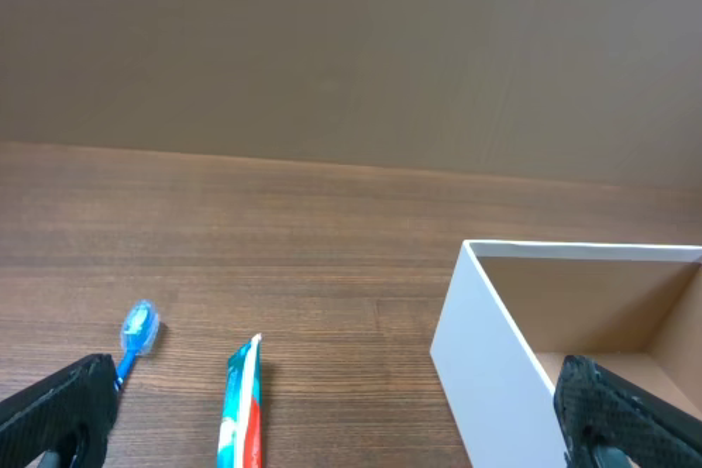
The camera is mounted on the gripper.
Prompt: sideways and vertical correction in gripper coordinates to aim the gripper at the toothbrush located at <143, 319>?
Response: 133 mm to the left; 127 mm down

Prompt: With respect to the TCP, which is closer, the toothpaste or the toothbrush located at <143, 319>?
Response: The toothpaste

